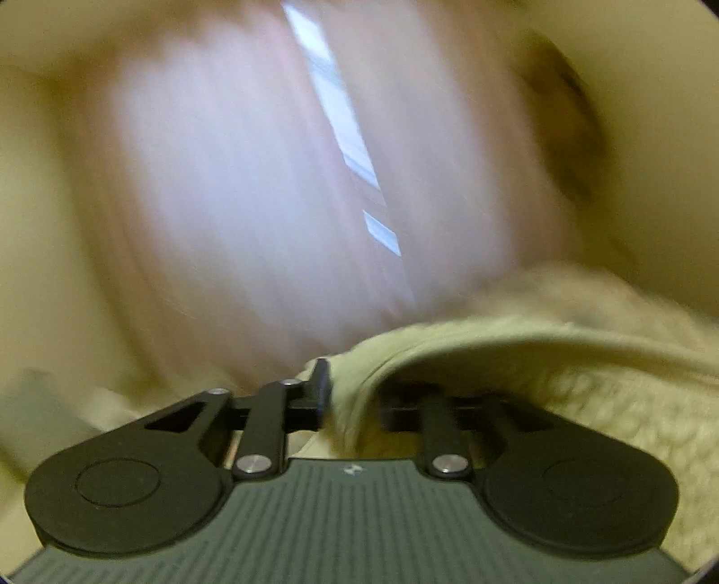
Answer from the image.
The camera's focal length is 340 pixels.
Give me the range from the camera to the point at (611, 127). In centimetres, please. 136.4 cm
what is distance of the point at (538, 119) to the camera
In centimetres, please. 149.8 cm
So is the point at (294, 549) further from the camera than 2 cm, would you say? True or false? true
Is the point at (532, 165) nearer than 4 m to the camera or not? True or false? true
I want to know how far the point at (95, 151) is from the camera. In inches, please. 52.5 in
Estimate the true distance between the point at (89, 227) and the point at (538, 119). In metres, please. 2.622 m
